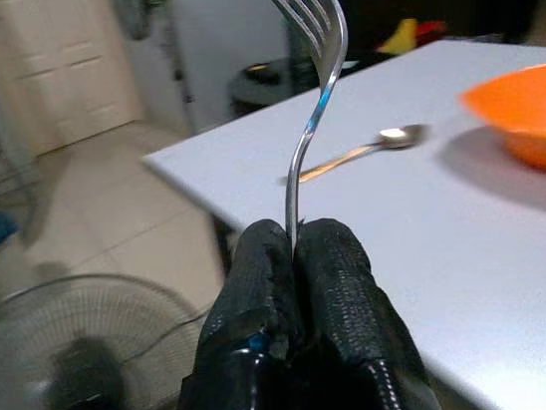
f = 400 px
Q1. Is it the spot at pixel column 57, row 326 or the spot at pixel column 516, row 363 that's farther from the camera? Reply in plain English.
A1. It would be the spot at pixel column 57, row 326.

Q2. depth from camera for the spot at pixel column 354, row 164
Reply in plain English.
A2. 44.0cm from the camera.

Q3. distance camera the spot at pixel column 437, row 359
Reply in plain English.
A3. Somewhere near 23.6cm.

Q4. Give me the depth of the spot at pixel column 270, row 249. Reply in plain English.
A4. 8.0cm from the camera.

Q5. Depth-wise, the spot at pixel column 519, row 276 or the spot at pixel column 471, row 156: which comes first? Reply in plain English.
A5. The spot at pixel column 519, row 276, by the look of it.

